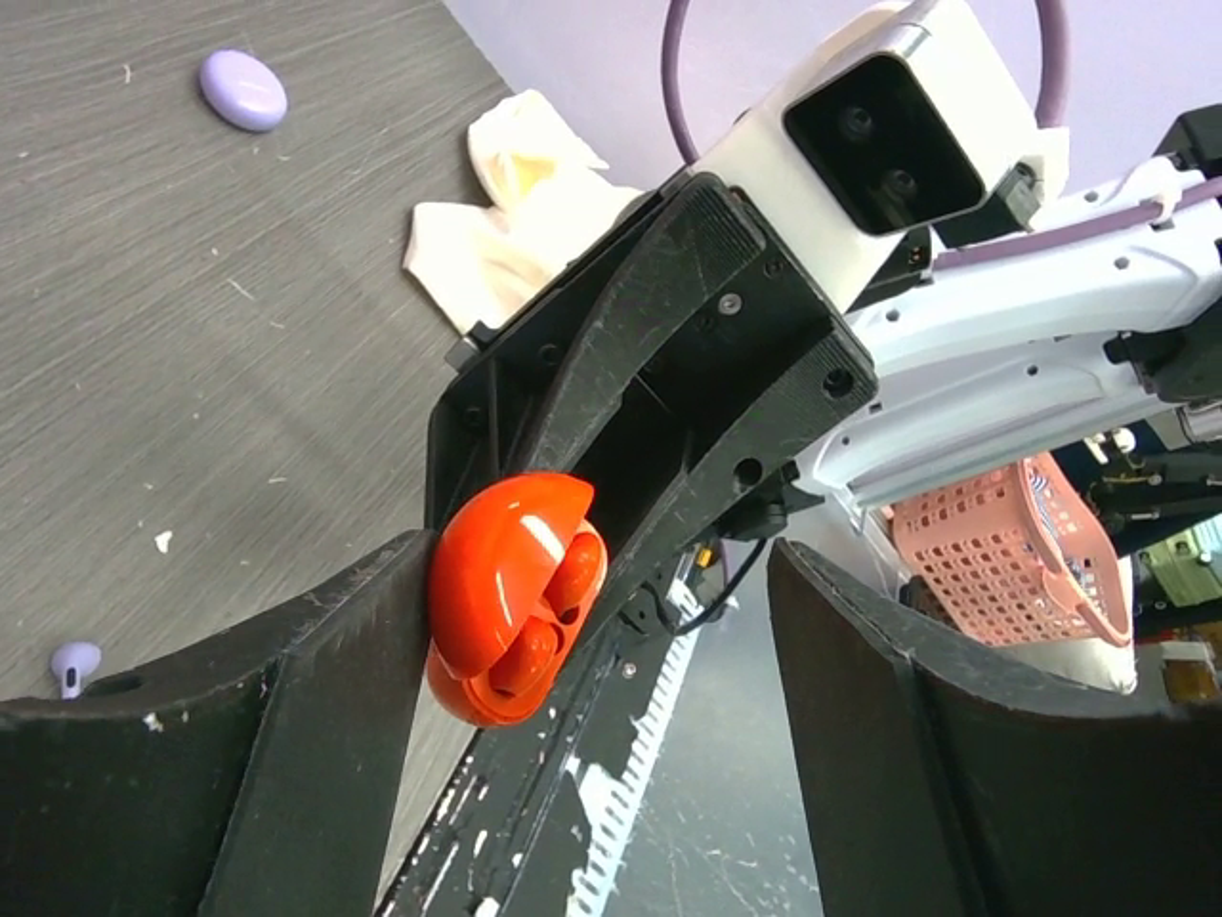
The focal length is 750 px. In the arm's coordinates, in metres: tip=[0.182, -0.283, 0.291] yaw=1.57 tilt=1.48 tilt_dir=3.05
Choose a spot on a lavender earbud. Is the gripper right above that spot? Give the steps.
Lavender earbud: at (79, 658)
Going straight down, the gripper lands at: (588, 552)
Error right in the image ≈ -0.047 m
Error up in the image ≈ 0.027 m (measured parallel to the ground, though from here the point appears below the landing spot)
Image right, in the arm's axes = (cos(yaw), sin(yaw)) = (cos(1.57), sin(1.57)) = (0.001, 1.000)
Image up, in the arm's axes = (-sin(yaw), cos(yaw)) = (-1.000, 0.001)
Move = error right · image right + error up · image up = -0.047 · (0.001, 1.000) + 0.027 · (-1.000, 0.001) = (-0.027, -0.047) m
Goal = tip + move = (0.182, -0.283) + (-0.027, -0.047) = (0.155, -0.330) m
Length of the move = √((-0.027)² + (-0.047)²) = 0.054 m
Lined up (within 0.02 m)? 0.054 ≥ 0.02, so no
